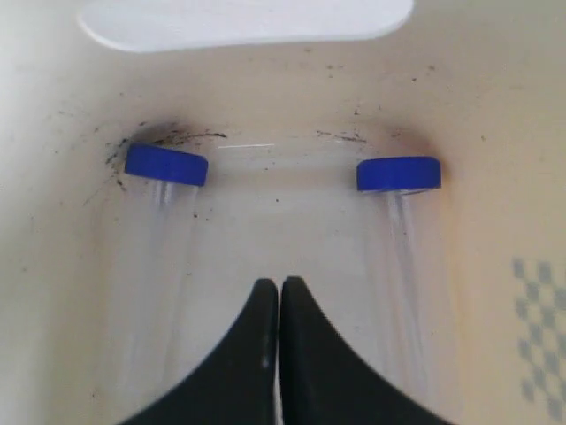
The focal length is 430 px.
Query: Estimate how far from the lens point (339, 156) is.
A: 23.0 in
B: 8.0 in
C: 39.1 in
D: 13.6 in
Result: B
Query: Could you check which is nearer to the camera, point (396, 283) or point (198, 383)?
A: point (198, 383)
B: point (396, 283)
Result: A
Query: Point (436, 243) is how far from the camera?
A: 7.9 in
B: 5.2 in
C: 12.1 in
Result: A
Query: Could you estimate how far point (243, 396) is from the camera?
A: 1.2 in
B: 1.7 in
C: 2.6 in
D: 3.8 in
Result: C
Query: How far away from the viewer does point (94, 411) sit?
A: 1.7 in
B: 0.8 in
C: 3.7 in
D: 7.8 in
Result: D
Query: distance camera point (405, 219)
A: 8.0 in
B: 14.2 in
Result: A
Query: Estimate the true distance between point (339, 156) and point (405, 219).
A: 0.8 in
B: 1.7 in
Result: B
Query: Estimate the real-world distance between point (94, 411) and point (396, 283).
A: 5.9 in
B: 2.9 in
C: 8.3 in
D: 4.1 in
Result: A
